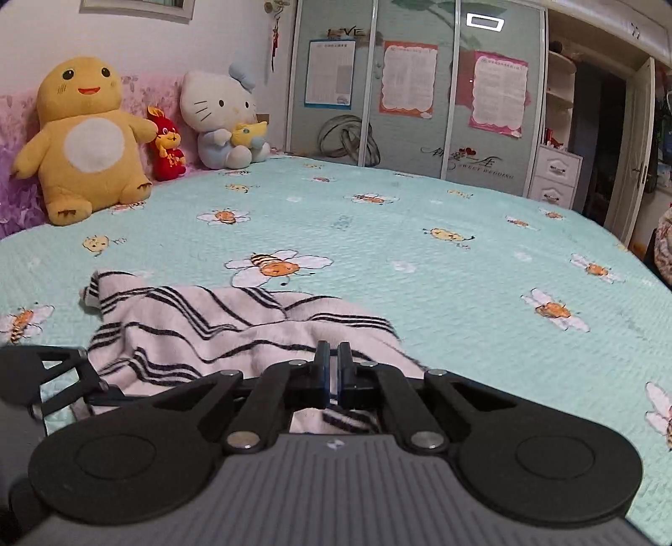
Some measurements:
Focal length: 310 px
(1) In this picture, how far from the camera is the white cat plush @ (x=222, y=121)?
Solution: About 1.305 m
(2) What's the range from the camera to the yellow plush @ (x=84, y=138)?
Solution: About 0.671 m
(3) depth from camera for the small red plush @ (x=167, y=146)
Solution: About 1.134 m
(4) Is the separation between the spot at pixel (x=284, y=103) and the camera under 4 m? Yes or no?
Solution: Yes
